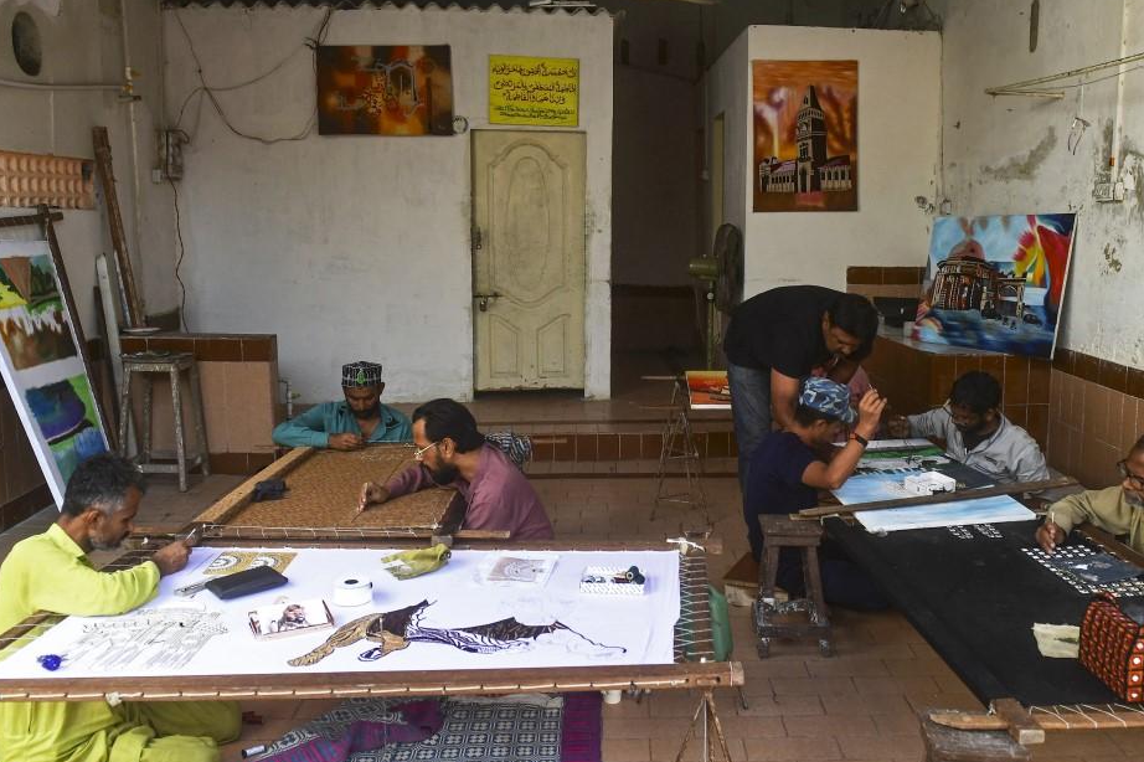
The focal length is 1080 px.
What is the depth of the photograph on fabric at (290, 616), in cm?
309.2
